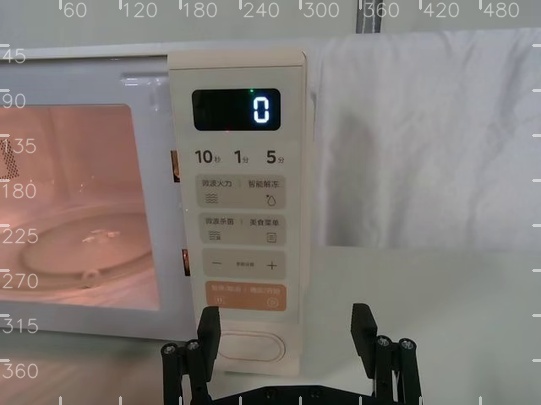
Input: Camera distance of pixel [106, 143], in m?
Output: 0.530
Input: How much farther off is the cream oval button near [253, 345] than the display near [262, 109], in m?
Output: 0.061
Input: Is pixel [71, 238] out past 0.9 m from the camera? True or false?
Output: False
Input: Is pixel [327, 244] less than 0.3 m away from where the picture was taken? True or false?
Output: False
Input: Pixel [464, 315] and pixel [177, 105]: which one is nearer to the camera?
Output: pixel [177, 105]
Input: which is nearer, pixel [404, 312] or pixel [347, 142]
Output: pixel [404, 312]
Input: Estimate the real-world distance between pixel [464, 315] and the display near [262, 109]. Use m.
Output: 0.320
